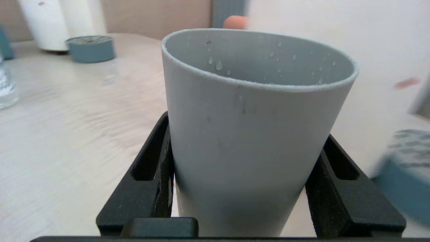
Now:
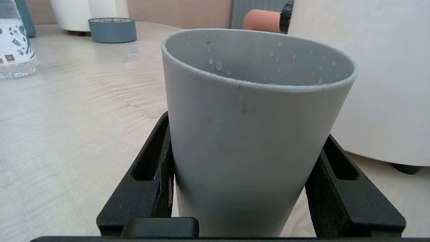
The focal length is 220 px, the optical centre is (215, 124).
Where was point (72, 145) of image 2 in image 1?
[53, 180]
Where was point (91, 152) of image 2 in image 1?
[71, 185]
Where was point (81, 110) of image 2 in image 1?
[61, 142]
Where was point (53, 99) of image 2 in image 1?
[34, 132]
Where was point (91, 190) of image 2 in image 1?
[70, 223]
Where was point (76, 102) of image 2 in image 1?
[56, 133]
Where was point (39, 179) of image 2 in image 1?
[25, 216]
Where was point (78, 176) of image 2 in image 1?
[59, 210]
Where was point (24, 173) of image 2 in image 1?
[12, 210]
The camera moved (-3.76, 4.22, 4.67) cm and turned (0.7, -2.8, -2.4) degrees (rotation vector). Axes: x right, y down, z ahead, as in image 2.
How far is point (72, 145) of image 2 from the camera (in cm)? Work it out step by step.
In image 1: (53, 180)
Lens distortion: small
Without the rotation = (53, 180) rotated by (-0.7, 2.8, 2.4) degrees = (66, 175)
Disparity in y = 175 - 145 = 30 px
Pixels from centre = 175 - 124 = 51 px
Depth = (focal length * move down - pixels from centre * move ahead) / disparity = (220 * 4.22 - 51 * 4.67) / 30 = (928.4 - 238.17) / 30 = 690.23 / 30 = 23.0 cm
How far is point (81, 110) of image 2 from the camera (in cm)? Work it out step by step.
In image 1: (61, 142)
Lens distortion: small
Without the rotation = (61, 142) rotated by (-0.7, 2.8, 2.4) degrees = (76, 138)
Disparity in y = 138 - 110 = 28 px
Pixels from centre = 138 - 124 = 14 px
Depth = (focal length * move down - pixels from centre * move ahead) / disparity = (220 * 4.22 - 14 * 4.67) / 28 = (928.4 - 65.38) / 28 = 863.02 / 28 = 30.8 cm
